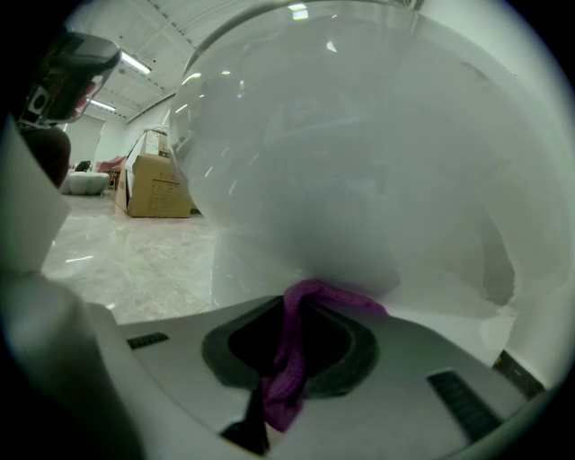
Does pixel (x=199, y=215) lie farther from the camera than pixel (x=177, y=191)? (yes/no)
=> Yes.
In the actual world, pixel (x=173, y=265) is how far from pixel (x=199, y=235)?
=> 43.5 centimeters.
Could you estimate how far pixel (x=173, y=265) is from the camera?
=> 38.7 centimeters.
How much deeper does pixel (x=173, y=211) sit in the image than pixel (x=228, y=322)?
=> 91.1 centimeters.
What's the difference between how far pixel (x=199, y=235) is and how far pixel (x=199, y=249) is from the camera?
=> 18.8 centimeters.
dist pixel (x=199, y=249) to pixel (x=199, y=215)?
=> 109.2 centimeters.
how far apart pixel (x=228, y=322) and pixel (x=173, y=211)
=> 137.7 centimeters.
